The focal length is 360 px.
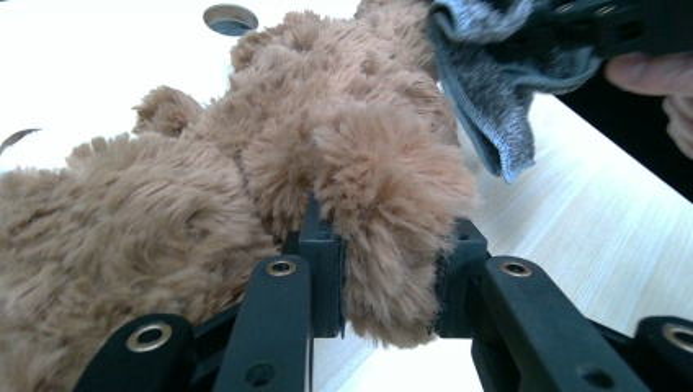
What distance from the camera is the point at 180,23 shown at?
310mm

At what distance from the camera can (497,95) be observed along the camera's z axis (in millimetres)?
193

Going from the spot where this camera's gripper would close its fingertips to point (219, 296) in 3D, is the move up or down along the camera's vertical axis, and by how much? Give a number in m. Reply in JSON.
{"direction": "down", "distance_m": 0.023}

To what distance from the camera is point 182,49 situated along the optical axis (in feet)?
0.963

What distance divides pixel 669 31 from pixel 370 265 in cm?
14.9

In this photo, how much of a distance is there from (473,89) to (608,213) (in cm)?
22.1

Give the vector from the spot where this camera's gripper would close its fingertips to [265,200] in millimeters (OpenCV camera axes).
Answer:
(-37, -6, 8)

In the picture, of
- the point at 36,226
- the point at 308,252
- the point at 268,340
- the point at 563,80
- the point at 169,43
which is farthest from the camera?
the point at 169,43

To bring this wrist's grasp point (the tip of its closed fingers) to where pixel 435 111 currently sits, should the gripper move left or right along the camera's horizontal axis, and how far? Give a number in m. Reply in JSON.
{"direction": "right", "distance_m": 0.032}

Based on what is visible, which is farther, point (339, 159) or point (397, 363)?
point (397, 363)

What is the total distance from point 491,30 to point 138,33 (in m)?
0.276

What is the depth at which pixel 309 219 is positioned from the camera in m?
0.091

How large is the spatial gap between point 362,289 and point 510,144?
5.90 inches

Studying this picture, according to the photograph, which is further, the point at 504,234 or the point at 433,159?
the point at 504,234

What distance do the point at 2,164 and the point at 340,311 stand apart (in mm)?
243

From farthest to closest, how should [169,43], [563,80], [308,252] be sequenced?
1. [169,43]
2. [563,80]
3. [308,252]

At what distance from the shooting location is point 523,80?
7.56 inches

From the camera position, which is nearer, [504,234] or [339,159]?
[339,159]

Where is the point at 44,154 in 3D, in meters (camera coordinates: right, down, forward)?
(-0.188, -0.026, 0.219)

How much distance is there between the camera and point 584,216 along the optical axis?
30.8cm

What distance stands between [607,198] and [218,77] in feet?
1.192

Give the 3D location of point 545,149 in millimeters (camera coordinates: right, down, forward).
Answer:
(193, -45, 342)

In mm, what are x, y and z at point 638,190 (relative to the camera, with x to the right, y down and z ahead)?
(287, -6, 345)

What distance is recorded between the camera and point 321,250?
8.2 centimetres

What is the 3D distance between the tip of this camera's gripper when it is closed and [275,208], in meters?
0.034

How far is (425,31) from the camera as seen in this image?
0.626 feet

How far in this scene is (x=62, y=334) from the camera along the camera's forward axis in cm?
9.3
